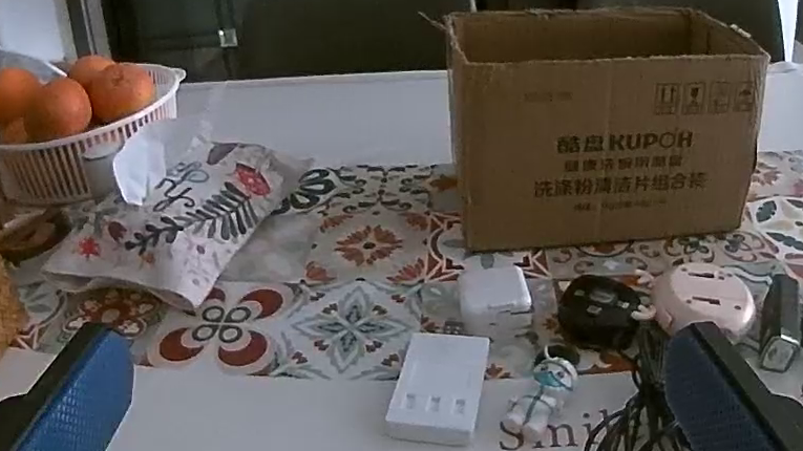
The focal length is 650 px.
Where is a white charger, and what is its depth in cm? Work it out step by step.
Location: (437, 394)
Endpoints: (398, 379), (480, 394)
Size in the image = √((480 − 398)² + (394 − 379)²) = 83 px
Physical size ≈ 4.7 cm
Depth = focal length × physical size ÷ size in the image = 650 × 4.7 ÷ 83 = 36.8 cm
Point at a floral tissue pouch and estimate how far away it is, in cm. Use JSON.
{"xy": [169, 243], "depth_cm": 43.1}
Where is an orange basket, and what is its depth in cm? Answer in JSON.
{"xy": [58, 172], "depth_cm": 57.6}
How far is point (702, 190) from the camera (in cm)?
45.6
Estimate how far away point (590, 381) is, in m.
0.355
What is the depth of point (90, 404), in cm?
9.0
